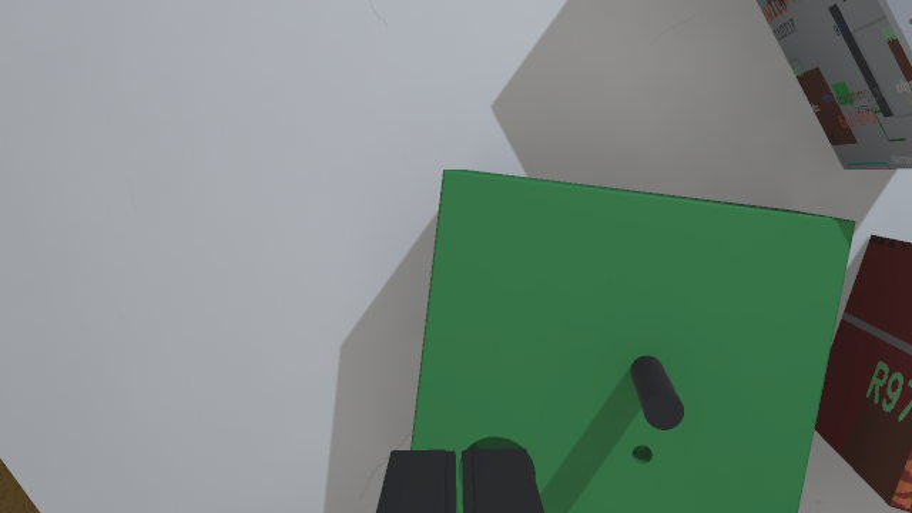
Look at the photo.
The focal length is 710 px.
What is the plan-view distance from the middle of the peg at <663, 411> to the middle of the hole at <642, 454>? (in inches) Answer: 0.8
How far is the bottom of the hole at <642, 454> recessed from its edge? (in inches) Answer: 0.3
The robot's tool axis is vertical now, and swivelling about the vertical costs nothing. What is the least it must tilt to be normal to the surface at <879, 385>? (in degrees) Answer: 90
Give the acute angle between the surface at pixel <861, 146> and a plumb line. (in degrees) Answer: 0
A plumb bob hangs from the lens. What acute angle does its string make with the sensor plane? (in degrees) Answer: 79
